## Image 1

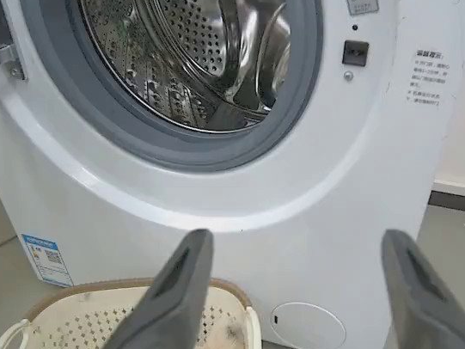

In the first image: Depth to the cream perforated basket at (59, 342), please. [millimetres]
612
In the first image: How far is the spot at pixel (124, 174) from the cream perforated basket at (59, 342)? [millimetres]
260
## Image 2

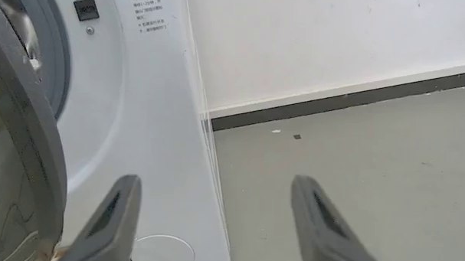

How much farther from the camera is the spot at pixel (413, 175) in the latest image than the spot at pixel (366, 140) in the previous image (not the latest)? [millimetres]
412
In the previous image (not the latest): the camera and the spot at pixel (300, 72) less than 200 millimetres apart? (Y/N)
N.
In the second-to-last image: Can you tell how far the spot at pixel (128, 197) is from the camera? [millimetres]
618
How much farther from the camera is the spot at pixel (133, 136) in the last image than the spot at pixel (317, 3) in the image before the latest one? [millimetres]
85
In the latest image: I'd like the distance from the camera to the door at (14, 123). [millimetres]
244
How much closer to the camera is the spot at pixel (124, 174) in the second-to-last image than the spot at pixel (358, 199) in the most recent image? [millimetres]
194
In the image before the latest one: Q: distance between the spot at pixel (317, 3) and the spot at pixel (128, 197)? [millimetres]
367
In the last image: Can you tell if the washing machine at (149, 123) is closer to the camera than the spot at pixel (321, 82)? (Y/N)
Y.
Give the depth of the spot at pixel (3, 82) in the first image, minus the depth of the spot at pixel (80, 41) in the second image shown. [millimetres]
152
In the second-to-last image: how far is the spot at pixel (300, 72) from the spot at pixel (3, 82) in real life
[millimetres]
392
